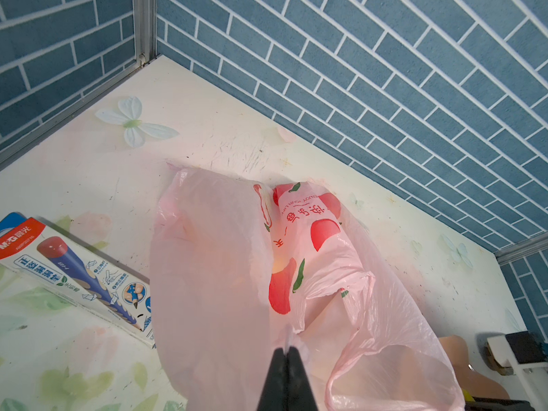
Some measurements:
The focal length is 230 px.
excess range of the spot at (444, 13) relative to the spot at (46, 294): 16.2 cm
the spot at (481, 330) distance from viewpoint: 50.1 cm
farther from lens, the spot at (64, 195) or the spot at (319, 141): the spot at (319, 141)
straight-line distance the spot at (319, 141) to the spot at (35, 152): 53.8 cm
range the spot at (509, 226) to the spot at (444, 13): 63.8 cm
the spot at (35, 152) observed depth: 31.9 cm
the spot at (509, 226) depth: 67.7 cm
